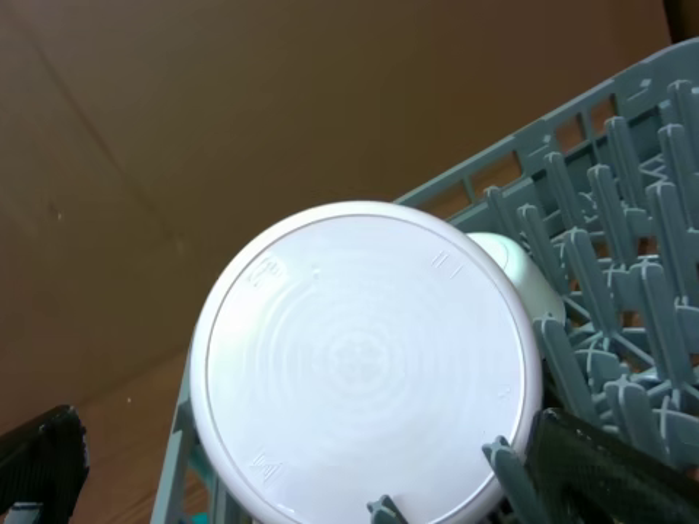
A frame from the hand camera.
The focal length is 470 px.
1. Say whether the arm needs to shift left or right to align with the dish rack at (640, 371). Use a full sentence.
To reach the dish rack at (640, 371), the hand has to go right.
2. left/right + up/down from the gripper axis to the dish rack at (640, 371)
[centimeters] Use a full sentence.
It's 19.4 cm to the right and 10.3 cm down in the gripper's frame.
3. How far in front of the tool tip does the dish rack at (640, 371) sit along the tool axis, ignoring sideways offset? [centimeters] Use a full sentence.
Along the gripper's pointing direction, the dish rack at (640, 371) lies ahead of the fingertips by 15.3 cm.
